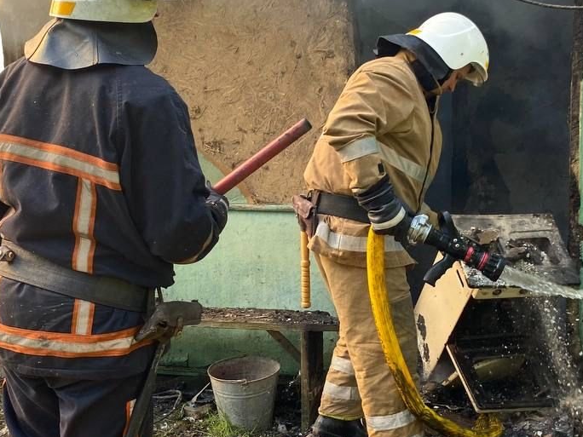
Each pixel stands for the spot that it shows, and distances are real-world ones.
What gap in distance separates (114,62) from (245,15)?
298 cm

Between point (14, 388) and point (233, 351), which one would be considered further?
point (233, 351)

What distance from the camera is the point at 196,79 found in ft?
17.9

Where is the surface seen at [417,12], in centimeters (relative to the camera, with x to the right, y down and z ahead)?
(104, -170, 590)

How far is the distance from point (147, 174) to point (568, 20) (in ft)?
16.6

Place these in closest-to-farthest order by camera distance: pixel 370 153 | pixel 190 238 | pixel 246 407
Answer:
pixel 190 238
pixel 370 153
pixel 246 407

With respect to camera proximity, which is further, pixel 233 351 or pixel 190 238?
pixel 233 351

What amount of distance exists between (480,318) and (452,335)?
0.41 meters

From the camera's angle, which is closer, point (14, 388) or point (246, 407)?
point (14, 388)

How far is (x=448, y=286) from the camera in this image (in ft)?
14.7

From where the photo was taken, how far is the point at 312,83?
5225mm

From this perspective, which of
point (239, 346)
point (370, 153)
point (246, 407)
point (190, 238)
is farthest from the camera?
point (239, 346)

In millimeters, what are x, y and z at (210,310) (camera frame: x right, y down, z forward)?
(-582, 667, 5287)

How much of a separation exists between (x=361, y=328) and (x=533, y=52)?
3648mm

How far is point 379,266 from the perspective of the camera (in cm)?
374

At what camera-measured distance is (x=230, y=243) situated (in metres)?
5.54

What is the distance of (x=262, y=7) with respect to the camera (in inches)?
207

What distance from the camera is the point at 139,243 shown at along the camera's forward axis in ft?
8.22

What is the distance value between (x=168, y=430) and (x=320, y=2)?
3.15 meters

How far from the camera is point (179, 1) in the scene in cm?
541

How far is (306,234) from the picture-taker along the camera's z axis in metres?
4.28

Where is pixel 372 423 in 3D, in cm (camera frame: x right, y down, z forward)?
(43, 111, 384)

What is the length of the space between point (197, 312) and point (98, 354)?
362 mm
